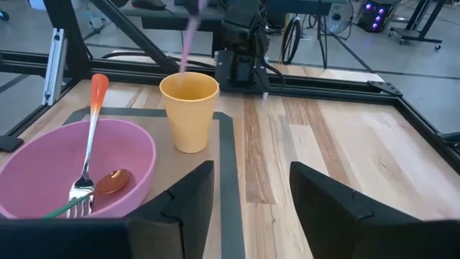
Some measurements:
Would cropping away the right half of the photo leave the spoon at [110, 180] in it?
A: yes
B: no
A
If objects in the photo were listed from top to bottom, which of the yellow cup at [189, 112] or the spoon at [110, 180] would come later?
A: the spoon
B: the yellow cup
A
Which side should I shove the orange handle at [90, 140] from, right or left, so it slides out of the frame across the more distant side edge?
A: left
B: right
A
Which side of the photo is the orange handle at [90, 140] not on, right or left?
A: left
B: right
B
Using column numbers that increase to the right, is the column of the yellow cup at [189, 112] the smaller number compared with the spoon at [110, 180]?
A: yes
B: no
B
